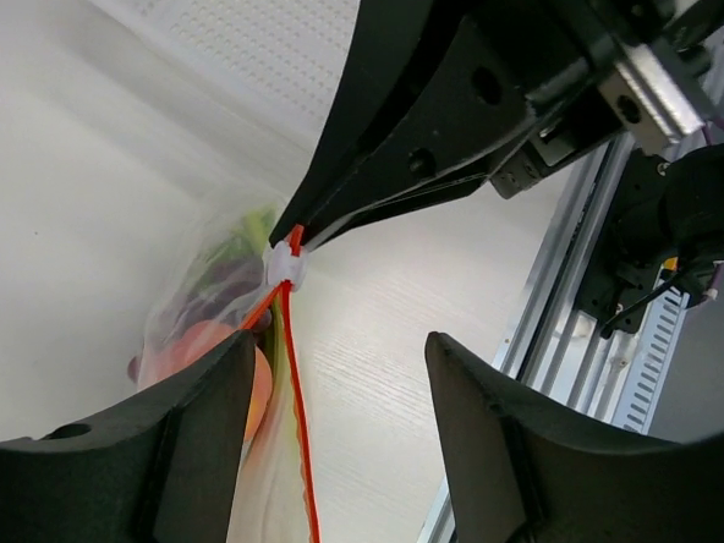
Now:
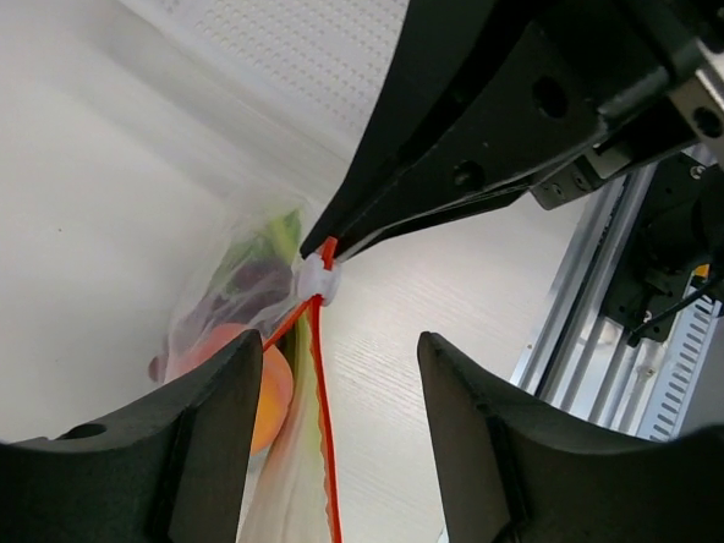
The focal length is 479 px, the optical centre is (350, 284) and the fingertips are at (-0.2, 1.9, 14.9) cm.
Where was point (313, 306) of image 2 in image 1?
[283, 293]
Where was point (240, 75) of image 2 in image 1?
[216, 76]
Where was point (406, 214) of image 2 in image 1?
[368, 201]
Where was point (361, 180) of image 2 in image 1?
[324, 170]
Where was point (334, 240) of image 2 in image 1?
[301, 227]
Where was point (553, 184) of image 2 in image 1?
[508, 172]
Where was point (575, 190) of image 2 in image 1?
[527, 177]
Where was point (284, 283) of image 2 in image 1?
[256, 274]
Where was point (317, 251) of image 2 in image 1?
[285, 239]
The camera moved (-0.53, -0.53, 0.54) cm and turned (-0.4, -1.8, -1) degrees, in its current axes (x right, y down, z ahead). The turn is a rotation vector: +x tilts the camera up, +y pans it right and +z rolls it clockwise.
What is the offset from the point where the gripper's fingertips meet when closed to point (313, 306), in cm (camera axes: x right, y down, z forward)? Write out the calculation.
Same point in image 1: (283, 293)
Lens distortion: small
Corrected for the turn = (283, 293) rotated by (0.4, 1.8, 1) degrees = (298, 289)
Disparity in y = 289 − 306 = -17 px
Pixels from centre = 289 − 284 = 5 px
Depth = (focal length × move down − pixels from centre × move ahead) / disparity = (479 × (-0.53) − 5 × 0.54) / (-17) = (-253.87 − 2.7) / (-17) = -256.57 / (-17) = 15.1 cm
Right of the camera = (x − centre x) × depth / focal length = (313 − 350) × 15.1 / 479 = -1.2 cm
Down from the camera = (y − centre y) × depth / focal length = (306 − 284) × 15.1 / 479 = 0.7 cm
From the fingertips = (right, down, depth) − fingertips = (-1.2, 0.7, 15.1) − (-0.2, 1.9, 14.9) = (-1.0, -1.2, 0.2) cm
If I closed now, would that point be between the fingertips? maybe
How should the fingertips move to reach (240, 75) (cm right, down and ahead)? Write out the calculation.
Same point in image 1: (216, 76)
Lens distortion: small
Corrected for the turn = (216, 76) rotated by (0.4, 1.8, 1) degrees = (235, 72)
Disparity in x = 235 − 240 = -5 px, too small to triangulate
Depth by eye ≈ 33.7 cm
Right of the camera ≈ -7.8 cm
Down from the camera ≈ -14.9 cm
From the fingertips = (right, down, depth) − fingertips = (-7.8, -14.9, 33.7) − (-0.2, 1.9, 14.9) = (-7.6, -16.8, 18.8) cm
If I closed now, would that point be between the fingertips? no
